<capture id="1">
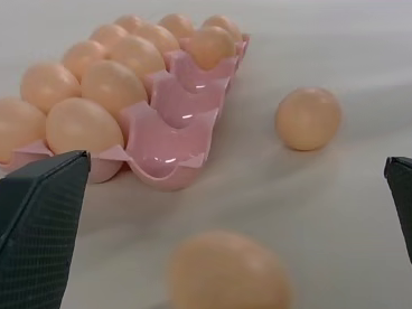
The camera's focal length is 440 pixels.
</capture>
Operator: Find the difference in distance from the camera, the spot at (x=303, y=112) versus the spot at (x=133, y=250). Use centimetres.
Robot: 6
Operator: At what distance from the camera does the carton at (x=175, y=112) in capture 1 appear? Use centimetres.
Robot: 28
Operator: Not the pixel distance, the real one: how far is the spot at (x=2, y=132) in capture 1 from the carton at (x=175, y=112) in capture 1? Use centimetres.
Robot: 10
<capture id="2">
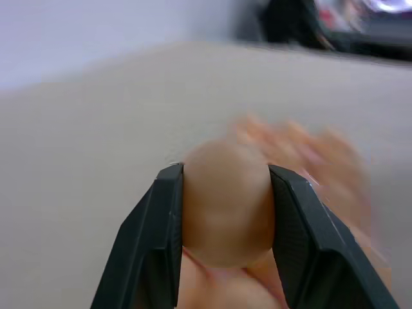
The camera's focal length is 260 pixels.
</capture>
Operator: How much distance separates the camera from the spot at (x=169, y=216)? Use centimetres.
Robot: 7
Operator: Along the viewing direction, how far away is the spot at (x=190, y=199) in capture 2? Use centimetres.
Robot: 9
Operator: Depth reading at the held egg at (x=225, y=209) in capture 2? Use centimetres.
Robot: 8
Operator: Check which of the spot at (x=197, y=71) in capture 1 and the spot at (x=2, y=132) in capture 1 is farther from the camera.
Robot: spot at (x=197, y=71) in capture 1
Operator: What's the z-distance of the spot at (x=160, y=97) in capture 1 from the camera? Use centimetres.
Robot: 28
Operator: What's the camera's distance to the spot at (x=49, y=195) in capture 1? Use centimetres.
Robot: 8
